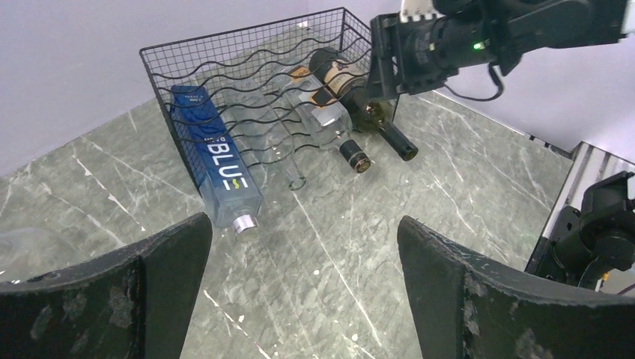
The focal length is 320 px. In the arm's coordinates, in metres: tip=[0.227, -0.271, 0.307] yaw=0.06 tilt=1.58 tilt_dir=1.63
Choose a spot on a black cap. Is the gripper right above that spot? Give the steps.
Black cap: at (358, 160)
Going straight down, the gripper lands at: (295, 356)
Gap right in the picture ≈ 0.080 m
Gap up in the picture ≈ 0.255 m
Picture right, in the arm's axes = (cos(yaw), sin(yaw)) = (cos(0.06), sin(0.06)) = (0.998, 0.060)
Picture up, in the arm's axes = (-sin(yaw), cos(yaw)) = (-0.060, 0.998)
Move = gap right × picture right + gap up × picture up = 0.080 × (0.998, 0.060) + 0.255 × (-0.060, 0.998) = (0.065, 0.259) m
Target = tip + move = (0.227, -0.271) + (0.065, 0.259) = (0.292, -0.012) m
Distance to move = √(0.065² + 0.259²) = 0.267 m
Lined up (within 0.02 m)? 0.267 ≥ 0.02, so no
